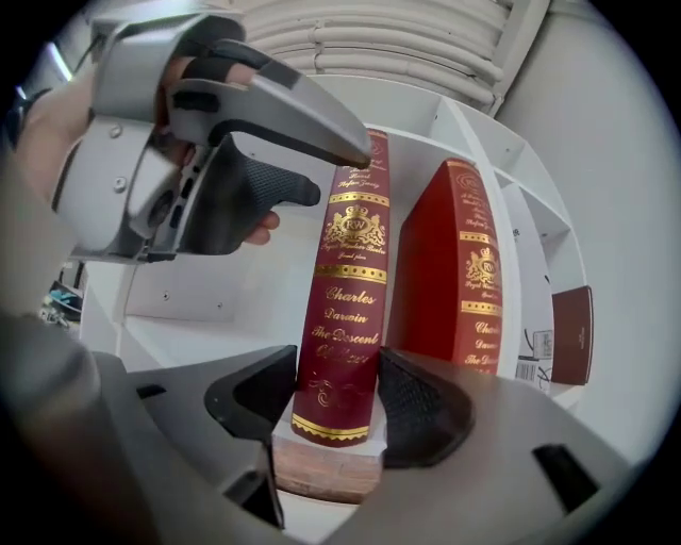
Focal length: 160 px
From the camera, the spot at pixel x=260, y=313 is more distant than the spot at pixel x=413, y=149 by 162 millimetres.
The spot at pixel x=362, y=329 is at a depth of 87 millimetres.
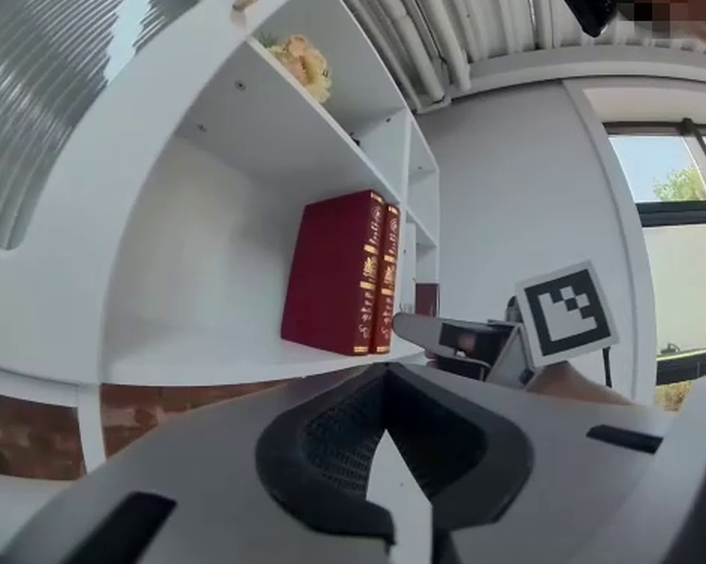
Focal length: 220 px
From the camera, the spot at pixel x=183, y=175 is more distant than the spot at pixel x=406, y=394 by 227 millimetres.
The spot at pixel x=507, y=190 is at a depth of 842 millimetres.
